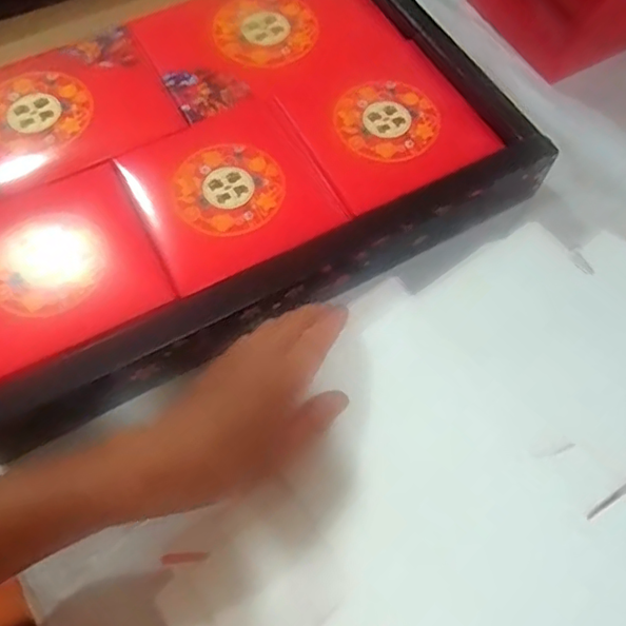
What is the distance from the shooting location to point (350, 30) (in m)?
0.503

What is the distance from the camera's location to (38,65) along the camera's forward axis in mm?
481

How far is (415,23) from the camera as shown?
0.530 metres

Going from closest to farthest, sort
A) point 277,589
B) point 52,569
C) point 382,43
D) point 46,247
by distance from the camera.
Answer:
1. point 277,589
2. point 52,569
3. point 46,247
4. point 382,43

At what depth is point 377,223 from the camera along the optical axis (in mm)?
394

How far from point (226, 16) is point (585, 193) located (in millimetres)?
331

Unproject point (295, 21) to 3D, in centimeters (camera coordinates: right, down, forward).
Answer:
(-1.5, -24.3, 50.4)

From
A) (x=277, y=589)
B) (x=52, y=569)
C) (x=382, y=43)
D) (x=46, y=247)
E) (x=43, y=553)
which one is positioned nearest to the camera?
(x=43, y=553)

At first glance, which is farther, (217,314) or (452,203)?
(452,203)

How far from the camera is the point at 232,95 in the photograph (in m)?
0.471

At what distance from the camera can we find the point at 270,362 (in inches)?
12.80

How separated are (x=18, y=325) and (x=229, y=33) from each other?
0.943 feet

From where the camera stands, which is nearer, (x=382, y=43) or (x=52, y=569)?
(x=52, y=569)

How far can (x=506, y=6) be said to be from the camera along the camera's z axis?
0.534 meters

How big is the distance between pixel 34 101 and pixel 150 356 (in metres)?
0.240

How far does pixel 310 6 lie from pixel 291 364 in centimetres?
34.2

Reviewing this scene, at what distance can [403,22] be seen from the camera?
1.714 feet

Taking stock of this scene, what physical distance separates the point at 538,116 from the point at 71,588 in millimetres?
501

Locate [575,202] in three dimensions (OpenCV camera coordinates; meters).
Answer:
(0.210, -0.088, 0.482)

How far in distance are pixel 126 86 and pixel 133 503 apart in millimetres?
327

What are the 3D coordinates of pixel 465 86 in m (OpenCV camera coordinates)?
(0.131, -0.195, 0.519)

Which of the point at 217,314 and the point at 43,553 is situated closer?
the point at 43,553

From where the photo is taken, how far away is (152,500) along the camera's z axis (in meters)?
0.290
